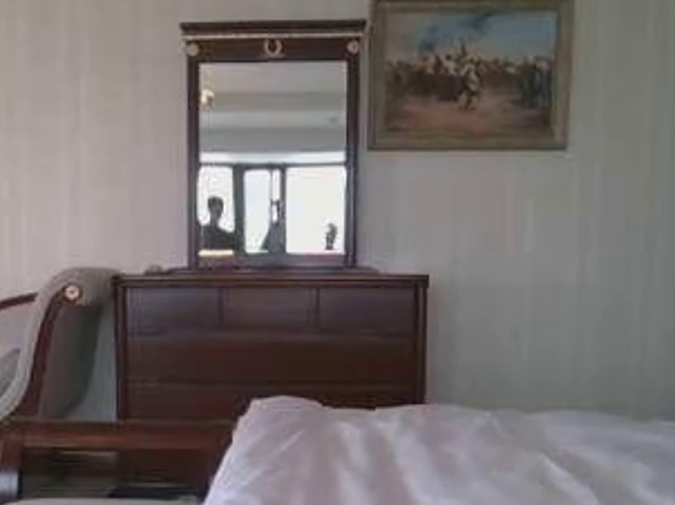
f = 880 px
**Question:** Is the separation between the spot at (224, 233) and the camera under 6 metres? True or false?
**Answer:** True

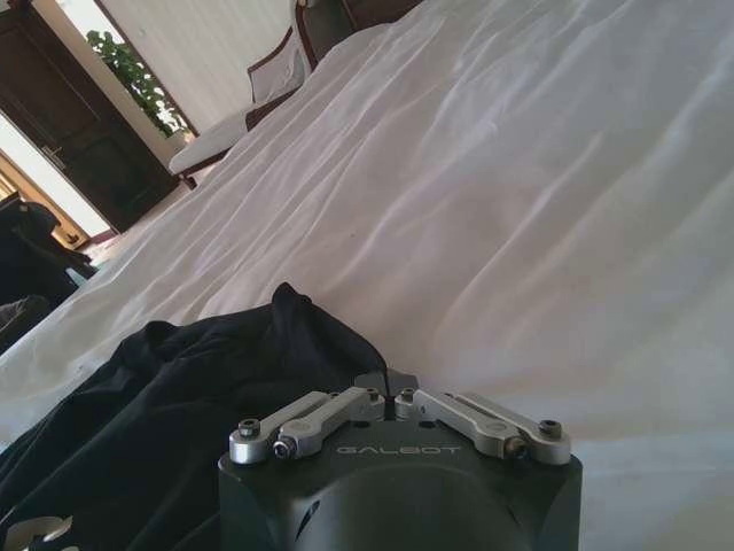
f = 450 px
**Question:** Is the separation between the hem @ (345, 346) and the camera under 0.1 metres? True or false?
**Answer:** False

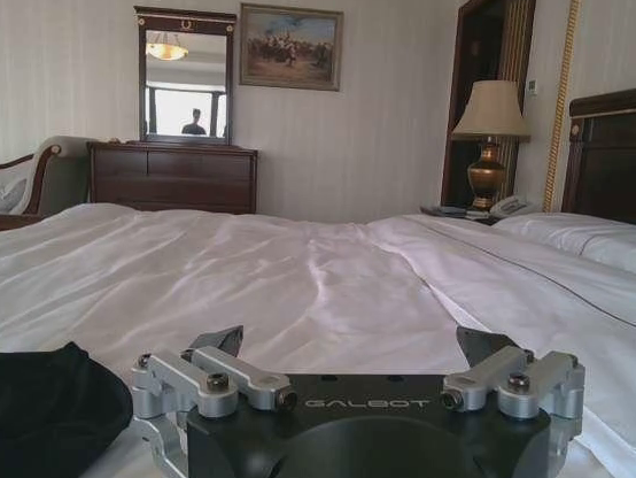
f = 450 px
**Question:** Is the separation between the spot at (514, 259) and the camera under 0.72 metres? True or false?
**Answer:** False

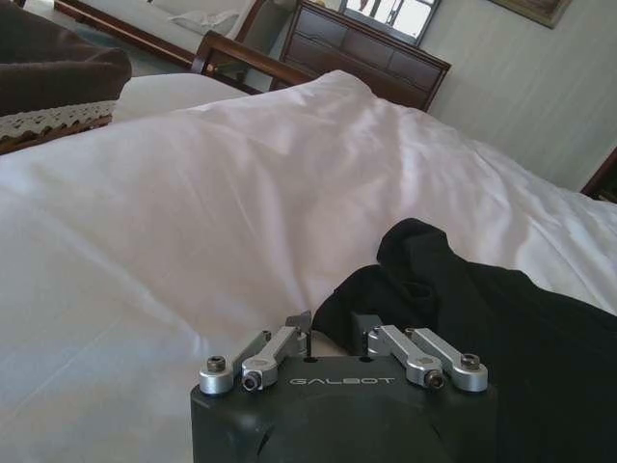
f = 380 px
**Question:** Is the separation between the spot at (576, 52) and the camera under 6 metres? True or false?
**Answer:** True

